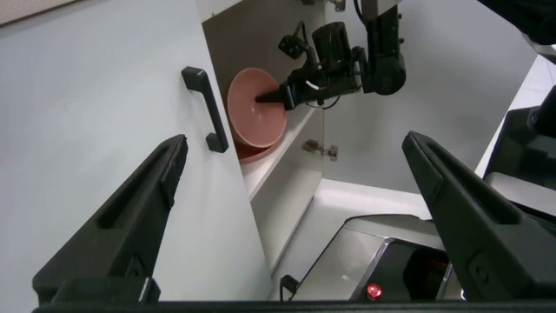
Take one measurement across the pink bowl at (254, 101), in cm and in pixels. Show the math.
Physical span ~ 14.7 cm
Edges: (247, 69), (264, 147)
Span in pixels = sqrt((264 - 247)**2 + (147 - 69)**2) = 80 px
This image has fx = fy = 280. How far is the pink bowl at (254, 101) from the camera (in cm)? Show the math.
Depth = focal length * physical span / span in pixels = 280 * 14.7 / 80 = 51.5 cm
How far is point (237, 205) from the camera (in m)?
0.418
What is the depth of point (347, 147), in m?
0.757
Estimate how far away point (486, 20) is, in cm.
48.7
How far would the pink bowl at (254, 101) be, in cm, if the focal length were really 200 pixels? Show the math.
Depth = focal length * physical span / span in pixels = 200 * 14.7 / 80 = 36.8 cm
